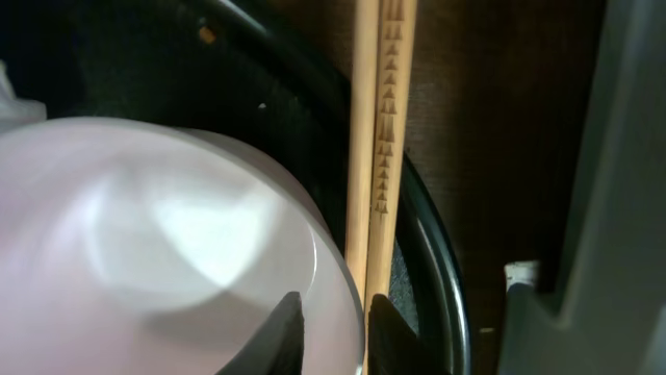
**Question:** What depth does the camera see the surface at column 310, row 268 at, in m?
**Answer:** About 0.129 metres.

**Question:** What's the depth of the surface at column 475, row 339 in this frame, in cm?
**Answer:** About 15.4 centimetres.

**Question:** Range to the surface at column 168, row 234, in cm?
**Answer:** About 12.8 centimetres.

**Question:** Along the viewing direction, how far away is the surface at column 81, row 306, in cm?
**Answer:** About 12.3 centimetres.

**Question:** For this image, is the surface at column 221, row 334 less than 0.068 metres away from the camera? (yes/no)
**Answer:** No.

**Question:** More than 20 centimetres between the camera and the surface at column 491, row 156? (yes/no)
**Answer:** No.

